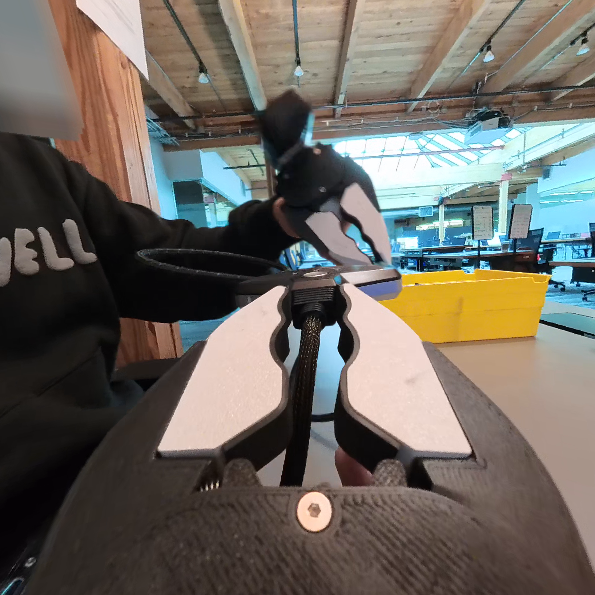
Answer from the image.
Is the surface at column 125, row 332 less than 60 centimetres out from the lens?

No.

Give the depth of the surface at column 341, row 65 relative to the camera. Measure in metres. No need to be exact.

3.89 metres.

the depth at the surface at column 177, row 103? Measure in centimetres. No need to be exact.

454 centimetres.

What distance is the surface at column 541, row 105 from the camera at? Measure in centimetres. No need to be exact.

483 centimetres.

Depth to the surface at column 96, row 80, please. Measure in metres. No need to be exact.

0.79 metres.

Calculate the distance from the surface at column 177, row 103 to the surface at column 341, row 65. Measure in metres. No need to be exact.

2.42 metres.

